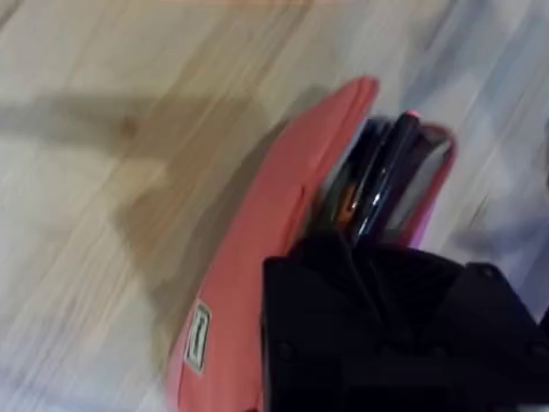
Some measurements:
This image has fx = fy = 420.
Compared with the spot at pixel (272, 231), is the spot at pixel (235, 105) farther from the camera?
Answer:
Yes.
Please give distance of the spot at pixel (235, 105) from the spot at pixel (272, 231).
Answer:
As the crow flies, the spot at pixel (235, 105) to the spot at pixel (272, 231) is 10.5 centimetres.
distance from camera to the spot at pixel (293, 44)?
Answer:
The camera is separated from the spot at pixel (293, 44) by 27.1 centimetres.
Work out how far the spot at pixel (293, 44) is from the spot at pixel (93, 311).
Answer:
Straight-line distance, the spot at pixel (293, 44) to the spot at pixel (93, 311): 20.7 centimetres.
